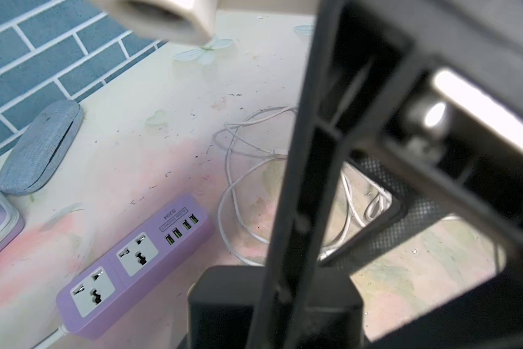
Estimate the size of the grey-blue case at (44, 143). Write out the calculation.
True size ≈ 15.0 cm
Endpoints: (10, 194), (74, 101)
Size in pixels = √((74 − 10)² + (194 − 101)²) = 113 px
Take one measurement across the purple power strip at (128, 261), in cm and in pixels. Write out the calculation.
True size ≈ 5.7 cm
Endpoints: (114, 246), (152, 288)
Size in pixels = √((152 − 114)² + (288 − 246)²) = 57 px
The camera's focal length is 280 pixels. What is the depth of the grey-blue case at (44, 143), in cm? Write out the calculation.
Depth = focal length × true size ÷ size in pixels = 280 × 15.0 ÷ 113 = 37.2 cm
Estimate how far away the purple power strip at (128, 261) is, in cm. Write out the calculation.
Depth = focal length × true size ÷ size in pixels = 280 × 5.7 ÷ 57 = 28.0 cm
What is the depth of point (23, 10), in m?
0.384
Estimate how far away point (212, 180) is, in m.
0.361
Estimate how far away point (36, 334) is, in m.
0.273
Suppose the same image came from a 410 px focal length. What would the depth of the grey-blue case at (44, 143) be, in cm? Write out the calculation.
Depth = focal length × true size ÷ size in pixels = 410 × 15.0 ÷ 113 = 54.4 cm
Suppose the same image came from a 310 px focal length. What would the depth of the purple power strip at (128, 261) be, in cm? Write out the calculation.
Depth = focal length × true size ÷ size in pixels = 310 × 5.7 ÷ 57 = 31.0 cm
